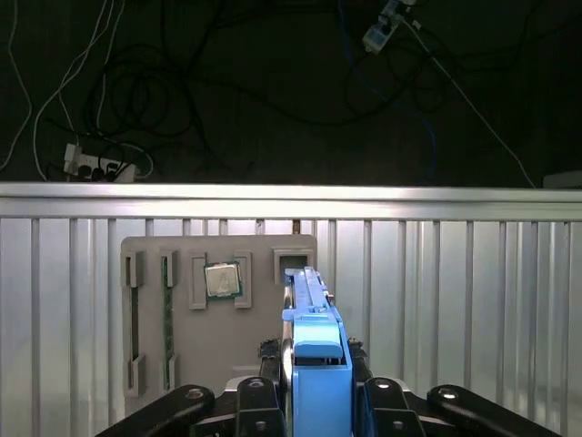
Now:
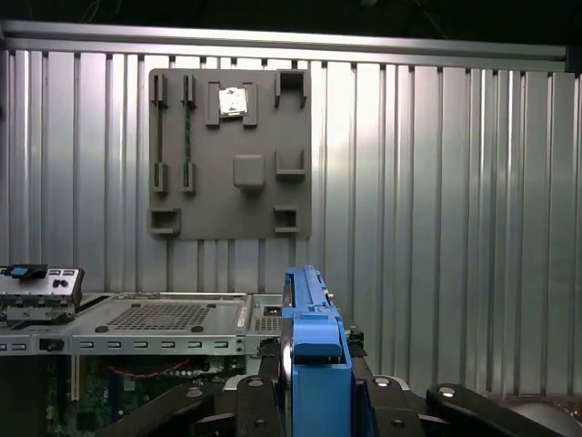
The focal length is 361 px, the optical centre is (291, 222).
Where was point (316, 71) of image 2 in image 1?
[322, 232]
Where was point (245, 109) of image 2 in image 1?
[237, 289]
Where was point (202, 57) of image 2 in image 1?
[185, 219]
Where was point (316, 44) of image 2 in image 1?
[322, 199]
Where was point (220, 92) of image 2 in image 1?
[207, 270]
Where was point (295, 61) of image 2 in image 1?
[297, 220]
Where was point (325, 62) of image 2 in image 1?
[333, 220]
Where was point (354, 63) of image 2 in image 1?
[368, 219]
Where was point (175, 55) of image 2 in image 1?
[152, 218]
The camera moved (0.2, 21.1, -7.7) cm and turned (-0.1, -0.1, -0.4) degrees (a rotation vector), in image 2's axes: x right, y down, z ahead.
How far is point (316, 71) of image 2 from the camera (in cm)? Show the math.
Match in image 1: (322, 232)
Lens distortion: small
Corrected for the turn = (322, 232) rotated by (0.1, 0.1, 0.4) degrees = (323, 232)
Disparity in y = 232 - 71 = 161 px
Pixels from centre = 232 - 222 = 10 px
Depth = (focal length * move down - pixels from centre * move ahead) / disparity = (361 * 21.1 - 10 * (-7.7)) / 161 = (7617.1 - (-77)) / 161 = 7694.1 / 161 = 47.8 cm
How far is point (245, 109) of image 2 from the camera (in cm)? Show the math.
Match in image 1: (237, 289)
Lens distortion: small
Corrected for the turn = (237, 289) rotated by (0.1, 0.1, 0.4) degrees = (237, 288)
Disparity in y = 288 - 109 = 179 px
Pixels from centre = 288 - 222 = 66 px
Depth = (focal length * move down - pixels from centre * move ahead) / disparity = (361 * 21.1 - 66 * (-7.7)) / 179 = (7617.1 - (-508.2)) / 179 = 8125.3 / 179 = 45.4 cm
